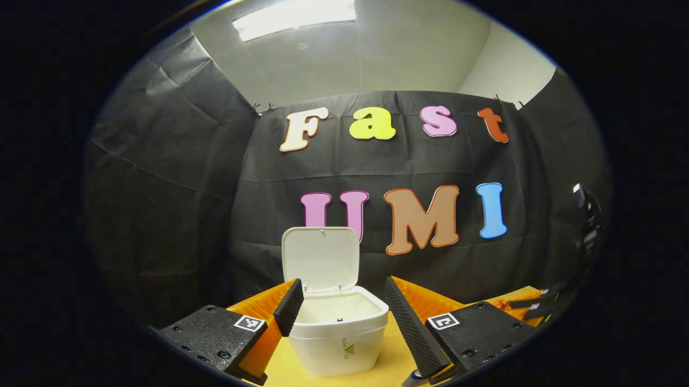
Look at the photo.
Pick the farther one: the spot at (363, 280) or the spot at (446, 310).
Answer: the spot at (363, 280)
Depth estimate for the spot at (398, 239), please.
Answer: 0.657 m
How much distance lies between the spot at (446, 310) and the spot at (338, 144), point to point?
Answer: 0.824 m
